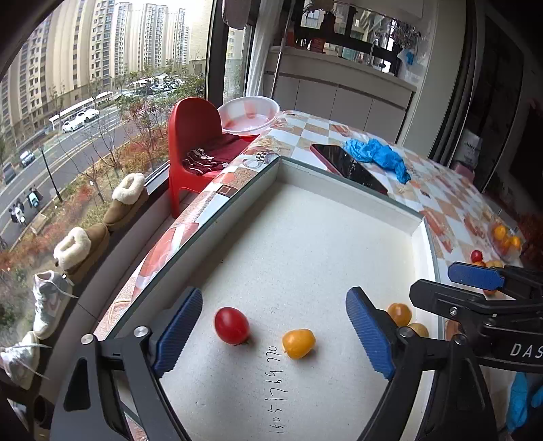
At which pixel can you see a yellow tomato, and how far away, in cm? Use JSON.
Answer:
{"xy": [298, 342], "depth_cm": 11.5}

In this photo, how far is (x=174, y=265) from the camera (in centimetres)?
13.0

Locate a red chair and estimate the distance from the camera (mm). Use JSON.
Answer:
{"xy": [192, 142], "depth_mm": 789}

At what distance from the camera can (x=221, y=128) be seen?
924 mm

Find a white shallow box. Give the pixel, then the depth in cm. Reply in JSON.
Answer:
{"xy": [305, 217], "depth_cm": 23.0}

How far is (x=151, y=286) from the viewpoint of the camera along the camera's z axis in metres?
0.11

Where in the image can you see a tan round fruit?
[418,329]

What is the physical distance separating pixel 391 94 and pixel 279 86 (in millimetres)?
864

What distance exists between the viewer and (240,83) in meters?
1.40

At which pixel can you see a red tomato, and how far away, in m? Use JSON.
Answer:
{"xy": [232, 325], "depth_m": 0.111}

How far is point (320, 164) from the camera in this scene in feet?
1.13

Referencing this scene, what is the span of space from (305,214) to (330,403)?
0.618 feet

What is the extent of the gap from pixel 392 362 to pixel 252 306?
0.11 m

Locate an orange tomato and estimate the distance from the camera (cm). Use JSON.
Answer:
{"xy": [400, 314], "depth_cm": 13.6}

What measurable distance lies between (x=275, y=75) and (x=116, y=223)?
1.39m

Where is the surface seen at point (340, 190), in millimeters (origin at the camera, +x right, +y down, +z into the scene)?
(84, -53, 253)

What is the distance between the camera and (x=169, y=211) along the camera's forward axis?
935 millimetres

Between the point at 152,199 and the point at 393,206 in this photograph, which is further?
the point at 152,199

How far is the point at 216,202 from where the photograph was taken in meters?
0.23

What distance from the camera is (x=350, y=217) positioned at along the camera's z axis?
24.4cm

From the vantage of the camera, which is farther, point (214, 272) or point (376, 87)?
point (376, 87)

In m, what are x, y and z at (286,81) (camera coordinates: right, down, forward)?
(0.096, -1.143, 1.288)

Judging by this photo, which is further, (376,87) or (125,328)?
(376,87)
